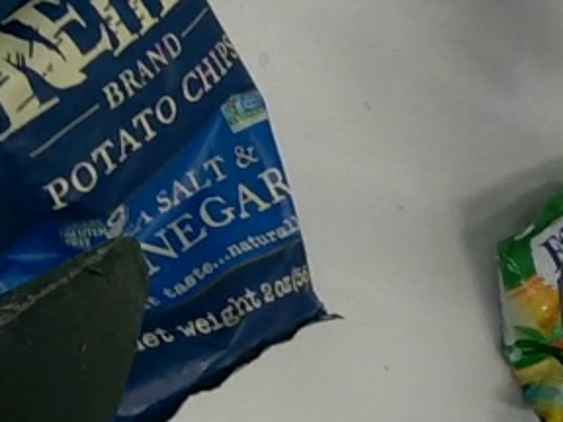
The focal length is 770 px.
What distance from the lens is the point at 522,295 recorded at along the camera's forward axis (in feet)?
1.406

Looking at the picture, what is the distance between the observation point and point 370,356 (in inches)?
15.92

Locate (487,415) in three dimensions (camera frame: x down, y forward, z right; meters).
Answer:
(0.125, 0.463, 0.126)

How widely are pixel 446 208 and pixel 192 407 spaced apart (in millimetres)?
179

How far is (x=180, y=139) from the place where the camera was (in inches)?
11.42

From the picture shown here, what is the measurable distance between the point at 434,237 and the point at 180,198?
171 millimetres

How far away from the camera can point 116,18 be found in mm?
259

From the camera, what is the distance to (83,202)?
258 mm

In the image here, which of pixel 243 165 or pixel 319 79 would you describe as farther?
pixel 319 79

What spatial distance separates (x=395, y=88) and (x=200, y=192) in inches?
5.53

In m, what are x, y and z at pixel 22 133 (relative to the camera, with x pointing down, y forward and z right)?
(-0.023, 0.233, -0.075)

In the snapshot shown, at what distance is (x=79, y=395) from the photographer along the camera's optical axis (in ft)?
0.413

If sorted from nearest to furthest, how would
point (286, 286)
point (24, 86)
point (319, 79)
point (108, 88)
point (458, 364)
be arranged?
point (24, 86), point (108, 88), point (286, 286), point (319, 79), point (458, 364)

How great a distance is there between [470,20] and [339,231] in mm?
151

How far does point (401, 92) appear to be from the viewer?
405 millimetres

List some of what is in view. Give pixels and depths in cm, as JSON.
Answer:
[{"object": "blue crisp bag", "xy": [98, 145], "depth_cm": 25.6}]

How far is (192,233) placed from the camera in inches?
12.00

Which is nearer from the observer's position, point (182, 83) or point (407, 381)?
point (182, 83)
